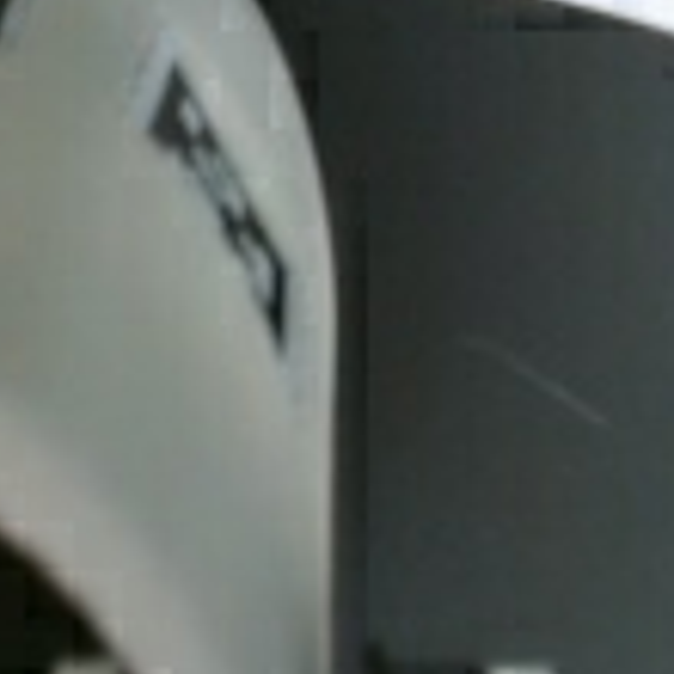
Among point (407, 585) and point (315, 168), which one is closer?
point (315, 168)

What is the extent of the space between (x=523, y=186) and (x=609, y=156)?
0.047 feet

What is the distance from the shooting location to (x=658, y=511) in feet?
0.578

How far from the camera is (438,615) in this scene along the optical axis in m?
0.174

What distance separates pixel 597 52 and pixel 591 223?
0.016 metres

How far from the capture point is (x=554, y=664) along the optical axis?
0.586 ft

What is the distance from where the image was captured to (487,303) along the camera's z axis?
0.546 feet

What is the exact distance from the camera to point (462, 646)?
0.176 metres

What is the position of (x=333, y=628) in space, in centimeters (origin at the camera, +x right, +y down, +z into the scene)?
(-0.1, 2.9, 17.2)

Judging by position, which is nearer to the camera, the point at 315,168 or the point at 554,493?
the point at 315,168

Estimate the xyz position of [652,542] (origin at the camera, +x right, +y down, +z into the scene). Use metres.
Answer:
(0.054, 0.020, 0.177)

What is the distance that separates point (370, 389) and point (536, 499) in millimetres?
31

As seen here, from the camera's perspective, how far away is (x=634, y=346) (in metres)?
0.171

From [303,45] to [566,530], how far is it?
66 mm

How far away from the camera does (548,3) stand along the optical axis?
0.523 ft

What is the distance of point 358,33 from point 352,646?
61 mm

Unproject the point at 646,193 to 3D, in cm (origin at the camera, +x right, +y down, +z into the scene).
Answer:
(5.1, -1.4, 16.7)

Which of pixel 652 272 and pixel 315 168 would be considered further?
pixel 652 272

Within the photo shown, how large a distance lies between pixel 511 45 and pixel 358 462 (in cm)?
4.7

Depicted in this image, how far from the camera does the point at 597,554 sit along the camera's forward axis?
0.578 ft

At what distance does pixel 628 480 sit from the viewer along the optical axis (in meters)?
0.175
